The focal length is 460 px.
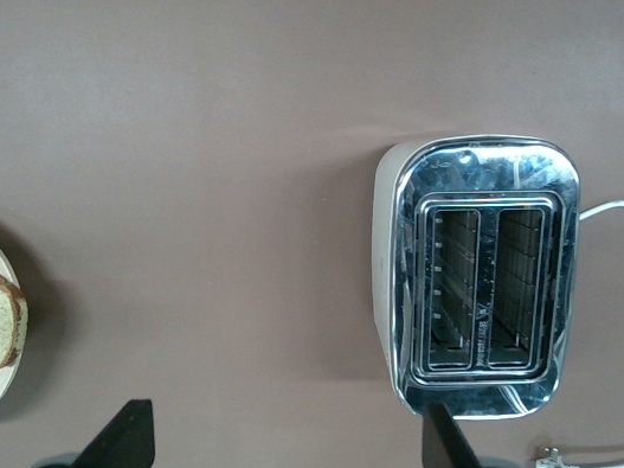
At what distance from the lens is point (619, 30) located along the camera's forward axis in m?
0.502

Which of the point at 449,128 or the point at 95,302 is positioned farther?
the point at 95,302

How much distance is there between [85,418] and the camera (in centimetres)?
61.1

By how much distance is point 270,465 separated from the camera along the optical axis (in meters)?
0.618

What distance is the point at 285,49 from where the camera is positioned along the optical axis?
1.688 feet

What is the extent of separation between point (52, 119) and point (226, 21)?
230mm

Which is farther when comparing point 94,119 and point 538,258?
point 94,119

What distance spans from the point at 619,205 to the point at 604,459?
0.351 metres

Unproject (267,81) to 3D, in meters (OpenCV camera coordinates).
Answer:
(-0.051, -0.172, 0.521)

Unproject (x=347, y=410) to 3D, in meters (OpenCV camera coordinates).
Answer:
(0.047, 0.234, 0.599)

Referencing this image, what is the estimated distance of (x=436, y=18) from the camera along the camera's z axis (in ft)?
1.655

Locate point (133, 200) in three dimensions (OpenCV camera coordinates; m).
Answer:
(-0.213, -0.039, 0.552)

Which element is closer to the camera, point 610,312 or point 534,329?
point 534,329

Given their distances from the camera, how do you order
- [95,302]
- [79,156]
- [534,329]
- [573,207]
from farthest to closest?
[95,302], [79,156], [534,329], [573,207]

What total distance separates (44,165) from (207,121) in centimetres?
20.3

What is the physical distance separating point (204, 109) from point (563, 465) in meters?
0.649

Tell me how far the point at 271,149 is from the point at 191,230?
0.138 m

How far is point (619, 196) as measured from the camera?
53.7 centimetres

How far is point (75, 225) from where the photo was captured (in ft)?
1.839

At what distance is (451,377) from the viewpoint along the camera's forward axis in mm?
392

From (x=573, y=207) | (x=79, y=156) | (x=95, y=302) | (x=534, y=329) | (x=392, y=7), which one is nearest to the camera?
(x=573, y=207)

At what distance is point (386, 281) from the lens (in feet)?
1.321

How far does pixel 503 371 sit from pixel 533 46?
0.358m
